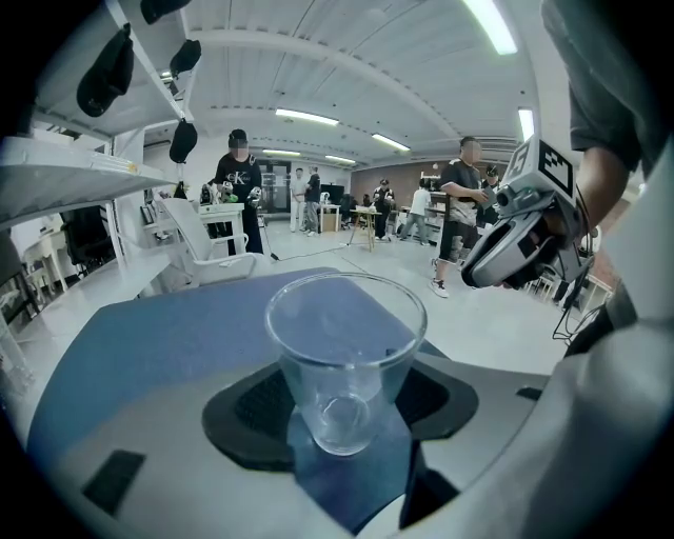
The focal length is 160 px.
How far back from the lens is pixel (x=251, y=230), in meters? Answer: Approx. 1.58 m.
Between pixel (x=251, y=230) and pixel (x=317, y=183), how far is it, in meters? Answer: Approx. 2.36 m.
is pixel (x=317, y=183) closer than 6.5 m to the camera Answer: Yes.
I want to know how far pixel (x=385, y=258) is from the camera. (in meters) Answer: Approx. 2.67 m.
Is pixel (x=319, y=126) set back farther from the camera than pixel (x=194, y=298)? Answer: Yes.
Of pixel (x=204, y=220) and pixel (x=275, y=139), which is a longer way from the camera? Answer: Pixel (x=275, y=139).
